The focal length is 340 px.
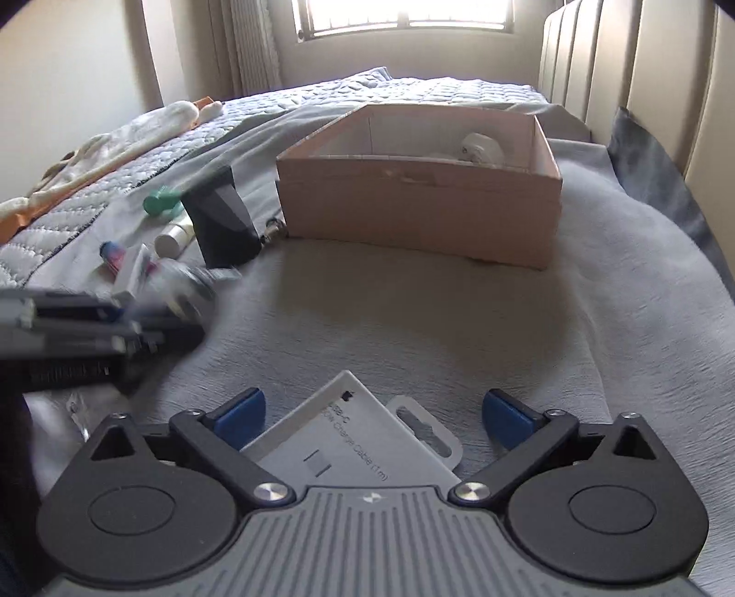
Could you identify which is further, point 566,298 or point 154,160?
point 154,160

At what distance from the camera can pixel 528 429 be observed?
0.086 metres

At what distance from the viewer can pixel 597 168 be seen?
32.9 cm

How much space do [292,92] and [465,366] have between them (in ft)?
4.350

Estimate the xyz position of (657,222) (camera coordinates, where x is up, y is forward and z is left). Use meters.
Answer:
(0.072, 0.201, -0.233)

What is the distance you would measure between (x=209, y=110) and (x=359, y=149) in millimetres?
934

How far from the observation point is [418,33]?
159.4 cm

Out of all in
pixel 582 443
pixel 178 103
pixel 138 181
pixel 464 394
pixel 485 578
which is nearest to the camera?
pixel 485 578

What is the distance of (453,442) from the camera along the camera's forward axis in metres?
0.132

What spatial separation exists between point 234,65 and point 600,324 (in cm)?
269.7

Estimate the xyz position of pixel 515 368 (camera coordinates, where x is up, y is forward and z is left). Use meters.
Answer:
(-0.029, 0.154, -0.070)

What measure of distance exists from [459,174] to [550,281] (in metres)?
0.090

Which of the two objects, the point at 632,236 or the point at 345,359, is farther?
the point at 632,236

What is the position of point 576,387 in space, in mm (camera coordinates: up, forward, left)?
(-33, 126, -88)

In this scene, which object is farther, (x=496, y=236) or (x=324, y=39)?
(x=324, y=39)

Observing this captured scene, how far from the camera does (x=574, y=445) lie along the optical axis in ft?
0.240

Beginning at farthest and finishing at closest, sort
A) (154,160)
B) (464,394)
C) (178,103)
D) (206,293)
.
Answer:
(178,103) > (154,160) > (206,293) > (464,394)

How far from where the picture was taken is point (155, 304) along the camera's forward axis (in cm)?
17.0

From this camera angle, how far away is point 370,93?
0.851 meters

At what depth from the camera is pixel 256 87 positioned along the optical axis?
1965 mm

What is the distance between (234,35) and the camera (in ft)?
5.518

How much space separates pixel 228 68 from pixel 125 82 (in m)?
0.879

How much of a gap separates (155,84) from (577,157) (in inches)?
86.86
